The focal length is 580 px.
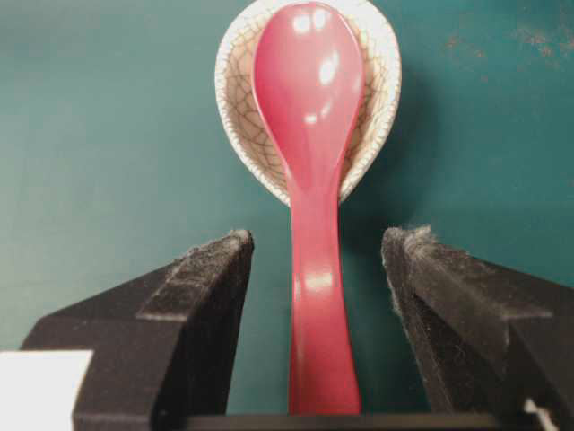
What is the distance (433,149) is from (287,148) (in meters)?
0.06

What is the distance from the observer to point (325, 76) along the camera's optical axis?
7.97 inches

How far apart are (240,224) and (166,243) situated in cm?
2.7

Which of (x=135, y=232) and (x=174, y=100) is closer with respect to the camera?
(x=135, y=232)

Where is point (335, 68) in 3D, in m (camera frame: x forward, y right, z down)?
(0.202, 0.018, -0.054)

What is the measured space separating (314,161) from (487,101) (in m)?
0.08

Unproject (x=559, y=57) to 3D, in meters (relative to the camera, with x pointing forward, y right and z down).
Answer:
(0.220, 0.104, -0.063)

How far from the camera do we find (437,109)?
0.22m

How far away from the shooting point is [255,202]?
8.14 inches

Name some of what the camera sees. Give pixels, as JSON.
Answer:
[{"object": "handle", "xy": [318, 306]}]

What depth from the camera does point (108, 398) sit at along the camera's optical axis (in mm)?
74

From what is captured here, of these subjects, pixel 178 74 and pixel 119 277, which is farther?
pixel 178 74

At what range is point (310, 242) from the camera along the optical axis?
6.27 inches

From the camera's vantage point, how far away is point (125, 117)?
0.752 ft

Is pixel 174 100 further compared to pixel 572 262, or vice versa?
pixel 174 100

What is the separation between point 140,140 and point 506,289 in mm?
158

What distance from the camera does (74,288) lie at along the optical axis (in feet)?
0.65

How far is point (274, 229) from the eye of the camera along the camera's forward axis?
201 mm
